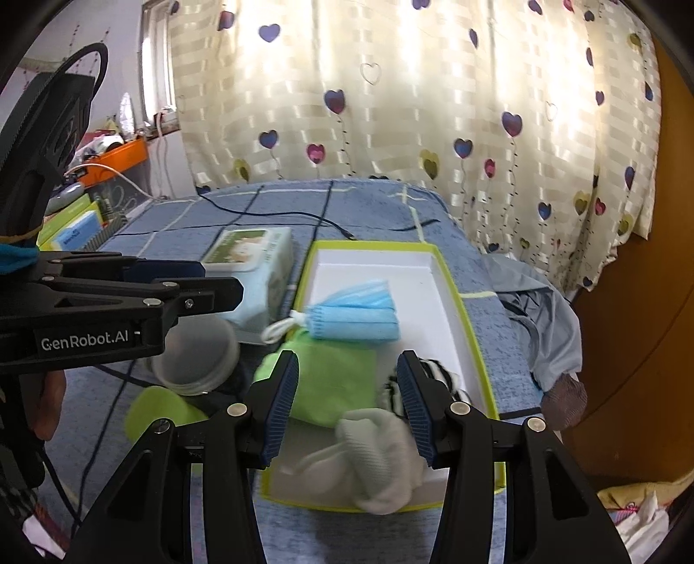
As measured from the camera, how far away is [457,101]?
400 millimetres

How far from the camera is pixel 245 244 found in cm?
24.7

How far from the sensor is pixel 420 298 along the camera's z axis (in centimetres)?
27.2

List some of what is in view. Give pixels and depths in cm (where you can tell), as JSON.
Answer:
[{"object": "white sock", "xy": [377, 455], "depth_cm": 11.8}, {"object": "green cloth", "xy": [329, 388], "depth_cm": 16.4}, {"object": "black-and-white striped sock", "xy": [445, 375]}, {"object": "folded blue face mask", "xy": [353, 319], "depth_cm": 19.5}]

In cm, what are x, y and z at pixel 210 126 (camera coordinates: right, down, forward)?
(-29.9, -36.9, 46.0)

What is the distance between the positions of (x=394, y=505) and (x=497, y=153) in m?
0.658

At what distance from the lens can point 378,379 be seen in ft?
0.656

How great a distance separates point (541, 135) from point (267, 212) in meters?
0.619

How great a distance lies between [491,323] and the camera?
0.242 m

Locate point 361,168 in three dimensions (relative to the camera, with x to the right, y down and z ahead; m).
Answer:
(0.040, -0.274, 0.556)

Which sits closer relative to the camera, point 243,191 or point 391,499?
point 391,499

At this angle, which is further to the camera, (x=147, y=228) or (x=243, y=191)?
(x=243, y=191)

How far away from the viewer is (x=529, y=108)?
383mm

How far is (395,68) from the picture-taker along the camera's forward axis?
0.391 metres

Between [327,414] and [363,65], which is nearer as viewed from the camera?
[327,414]

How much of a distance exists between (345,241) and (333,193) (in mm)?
235

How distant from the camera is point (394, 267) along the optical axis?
1.029 feet

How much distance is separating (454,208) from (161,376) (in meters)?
0.610
